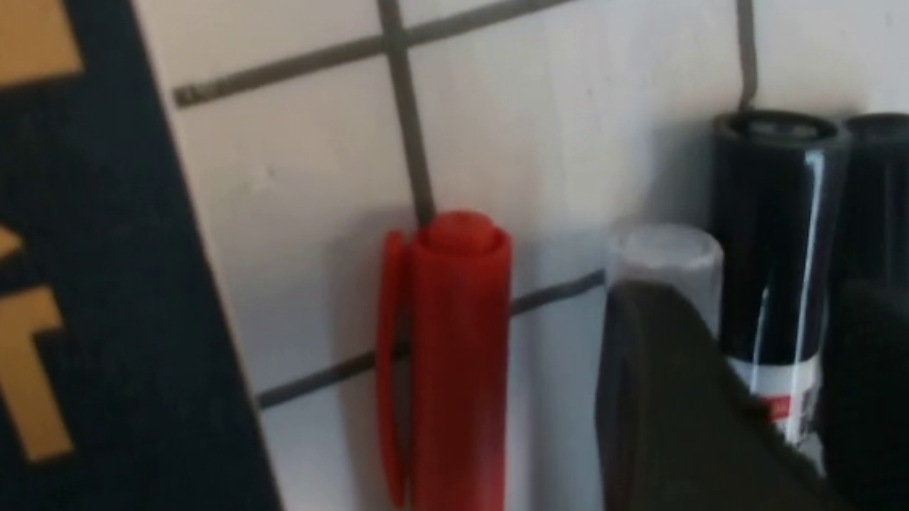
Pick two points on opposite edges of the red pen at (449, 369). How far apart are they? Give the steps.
Actual size ≈ 1.7 cm
Opposite edges: (377, 367), (505, 371)
Size in the image = √((505 − 377)² + (371 − 367)²) = 128 px
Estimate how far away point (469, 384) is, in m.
0.12
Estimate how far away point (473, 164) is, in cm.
12.8
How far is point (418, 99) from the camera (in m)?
0.12
